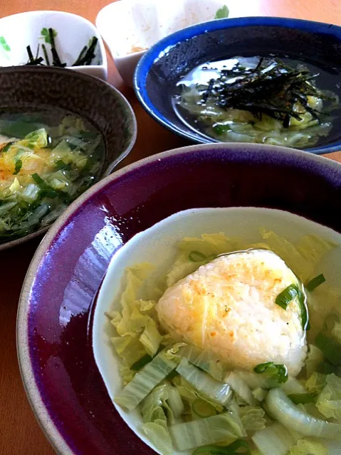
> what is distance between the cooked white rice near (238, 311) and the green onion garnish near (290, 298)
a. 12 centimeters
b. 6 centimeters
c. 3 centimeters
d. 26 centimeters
c.
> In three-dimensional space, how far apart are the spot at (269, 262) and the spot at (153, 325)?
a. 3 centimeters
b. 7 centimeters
b.
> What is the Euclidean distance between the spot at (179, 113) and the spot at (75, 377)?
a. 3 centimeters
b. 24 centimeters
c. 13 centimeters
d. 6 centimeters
b.
